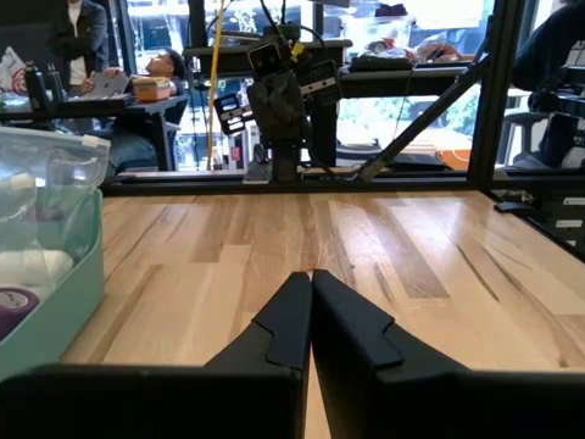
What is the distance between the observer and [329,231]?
55.4cm

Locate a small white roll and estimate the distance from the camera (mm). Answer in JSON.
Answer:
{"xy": [24, 264], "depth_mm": 366}

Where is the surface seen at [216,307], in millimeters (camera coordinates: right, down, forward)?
(-75, 87, 381)

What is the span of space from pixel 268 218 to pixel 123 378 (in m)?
0.568

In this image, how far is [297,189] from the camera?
72.9 cm

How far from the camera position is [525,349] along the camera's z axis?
1.080 ft

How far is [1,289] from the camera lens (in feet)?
1.157

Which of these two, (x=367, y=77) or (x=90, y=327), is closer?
(x=90, y=327)

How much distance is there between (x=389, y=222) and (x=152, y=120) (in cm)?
213.8

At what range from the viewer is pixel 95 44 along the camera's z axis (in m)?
2.580

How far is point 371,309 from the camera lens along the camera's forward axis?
0.271 ft

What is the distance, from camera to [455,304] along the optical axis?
1.260ft

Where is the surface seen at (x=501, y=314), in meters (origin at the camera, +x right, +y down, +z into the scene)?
(0.189, 0.086, 0.371)

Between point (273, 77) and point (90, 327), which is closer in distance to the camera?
point (90, 327)

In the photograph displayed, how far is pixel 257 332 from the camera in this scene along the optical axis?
0.071m

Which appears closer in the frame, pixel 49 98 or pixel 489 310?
pixel 489 310

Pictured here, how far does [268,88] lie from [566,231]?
640mm

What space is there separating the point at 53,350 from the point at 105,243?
23.5 centimetres

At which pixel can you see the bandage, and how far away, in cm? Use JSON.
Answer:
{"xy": [1, 309], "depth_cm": 32.4}
